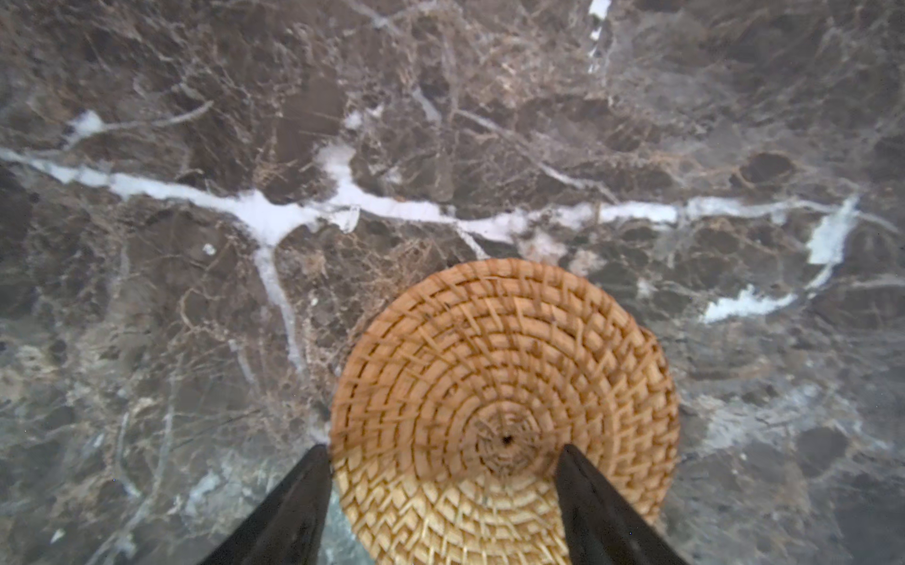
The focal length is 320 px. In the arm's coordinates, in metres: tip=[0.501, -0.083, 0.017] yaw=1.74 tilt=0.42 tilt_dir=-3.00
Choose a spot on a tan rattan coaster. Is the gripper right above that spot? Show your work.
Tan rattan coaster: at (504, 363)
Where the gripper would land: (438, 459)
Offset right in the image: about 0.020 m
Offset up in the image: about 0.028 m
Image right, in the arm's axes = (cos(yaw), sin(yaw)) = (cos(1.74), sin(1.74)) = (-0.168, 0.986)
Image up, in the arm's axes = (-sin(yaw), cos(yaw)) = (-0.986, -0.168)
Move = offset right * image right + offset up * image up = 0.020 * (-0.168, 0.986) + 0.028 * (-0.986, -0.168) = (-0.031, 0.015) m
New position = tip + move = (0.501, -0.083) + (-0.031, 0.015) = (0.470, -0.068) m
Length of the move = sqrt((-0.031)^2 + 0.015^2) = 0.034 m
Lined up (within 0.02 m)? 0.034 >= 0.02, so no
